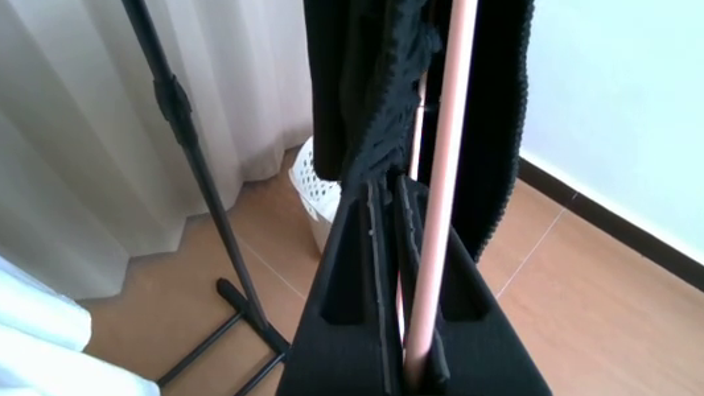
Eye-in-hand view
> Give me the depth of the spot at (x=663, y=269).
4.1 ft
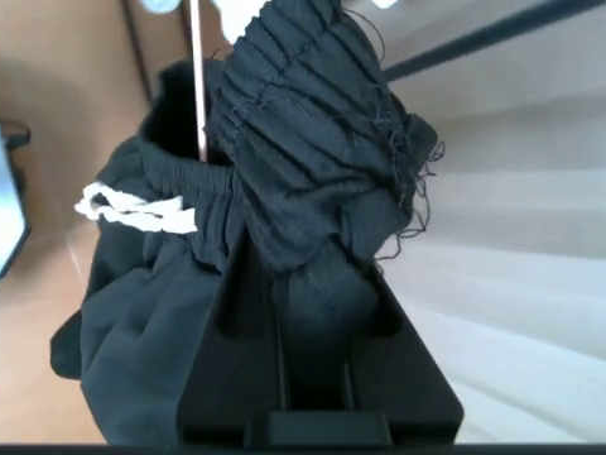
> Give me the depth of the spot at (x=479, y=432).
3.5 ft
